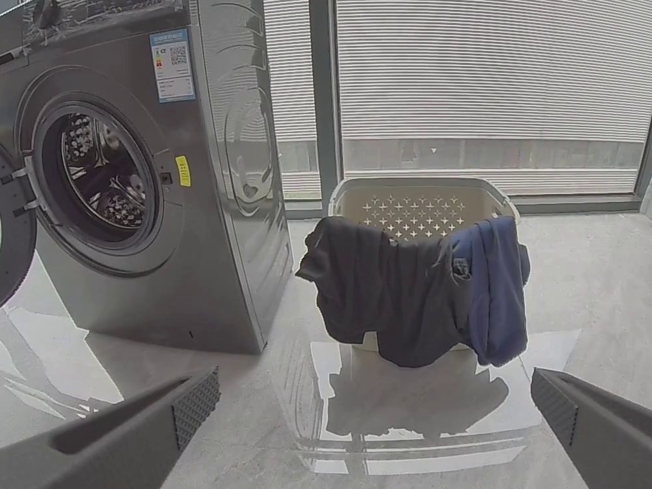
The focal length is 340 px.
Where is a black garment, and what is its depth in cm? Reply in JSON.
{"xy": [385, 286], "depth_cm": 60.5}
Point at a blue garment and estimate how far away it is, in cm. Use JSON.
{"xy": [490, 252], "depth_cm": 58.2}
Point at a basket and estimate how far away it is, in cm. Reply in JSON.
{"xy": [402, 206], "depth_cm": 85.4}
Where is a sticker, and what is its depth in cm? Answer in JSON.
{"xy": [170, 49], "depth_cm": 45.2}
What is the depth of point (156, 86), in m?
0.476
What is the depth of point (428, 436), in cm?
56.6
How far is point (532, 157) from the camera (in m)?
1.360
